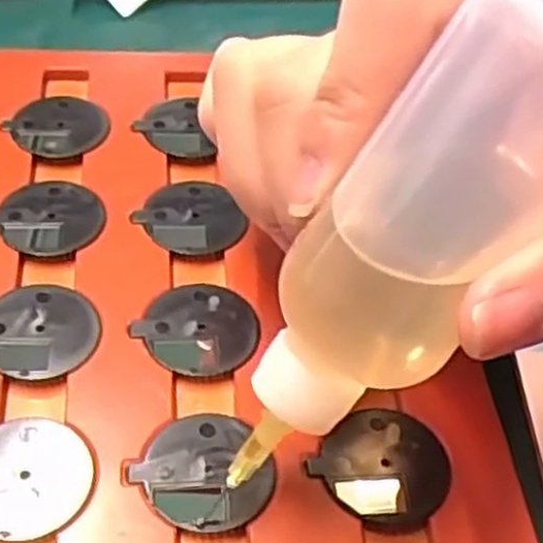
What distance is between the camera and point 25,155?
0.240 m

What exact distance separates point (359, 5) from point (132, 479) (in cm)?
10.6

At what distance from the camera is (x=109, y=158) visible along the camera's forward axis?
239mm

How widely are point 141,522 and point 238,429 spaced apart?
31 mm

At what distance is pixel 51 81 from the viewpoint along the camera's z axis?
0.270m

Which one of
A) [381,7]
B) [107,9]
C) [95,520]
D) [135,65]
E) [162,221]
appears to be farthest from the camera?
[107,9]

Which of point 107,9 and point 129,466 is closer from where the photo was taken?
point 129,466

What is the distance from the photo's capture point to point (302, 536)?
0.168 metres

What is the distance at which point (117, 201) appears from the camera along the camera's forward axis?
22.9 cm

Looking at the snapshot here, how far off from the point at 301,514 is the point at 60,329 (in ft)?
0.245

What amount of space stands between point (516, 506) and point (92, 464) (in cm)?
9.2

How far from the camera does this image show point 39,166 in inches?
9.48

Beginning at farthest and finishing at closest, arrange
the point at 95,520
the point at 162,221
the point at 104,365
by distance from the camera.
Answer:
the point at 162,221
the point at 104,365
the point at 95,520

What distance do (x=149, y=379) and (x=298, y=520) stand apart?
0.162 feet

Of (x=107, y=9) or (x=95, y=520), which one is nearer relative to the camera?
(x=95, y=520)

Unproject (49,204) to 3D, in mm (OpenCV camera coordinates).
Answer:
(-62, -18, 224)

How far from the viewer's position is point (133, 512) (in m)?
0.168

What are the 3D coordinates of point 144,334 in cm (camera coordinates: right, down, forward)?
(-3.2, 1.6, 19.9)

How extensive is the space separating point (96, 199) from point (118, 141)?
0.026 m

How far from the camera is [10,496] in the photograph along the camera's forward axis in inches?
6.63

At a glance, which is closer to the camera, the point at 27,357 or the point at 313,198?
the point at 313,198

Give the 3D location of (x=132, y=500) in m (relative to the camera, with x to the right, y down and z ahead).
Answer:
(-0.030, 0.049, 0.170)

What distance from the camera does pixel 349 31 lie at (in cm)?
14.3
